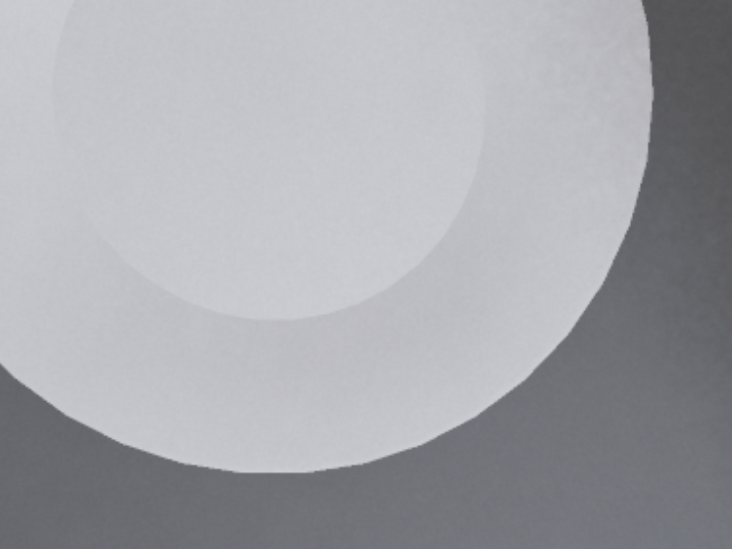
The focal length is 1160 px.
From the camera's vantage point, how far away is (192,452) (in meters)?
0.430

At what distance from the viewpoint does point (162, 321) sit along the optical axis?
1.407 ft

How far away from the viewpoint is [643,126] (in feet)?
1.307

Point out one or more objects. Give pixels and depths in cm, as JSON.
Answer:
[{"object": "plate", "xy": [262, 145], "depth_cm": 41.5}]

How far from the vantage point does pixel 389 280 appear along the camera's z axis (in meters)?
0.429

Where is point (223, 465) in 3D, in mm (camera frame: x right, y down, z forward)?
(-53, 71, 431)

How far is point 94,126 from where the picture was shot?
41.2 centimetres

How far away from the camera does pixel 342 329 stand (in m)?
0.432

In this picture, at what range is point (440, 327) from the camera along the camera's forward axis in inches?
16.81

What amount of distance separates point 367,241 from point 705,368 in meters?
0.141

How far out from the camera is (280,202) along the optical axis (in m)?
0.420

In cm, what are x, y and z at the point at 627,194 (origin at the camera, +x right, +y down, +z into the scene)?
(9.1, -2.8, 40.5)
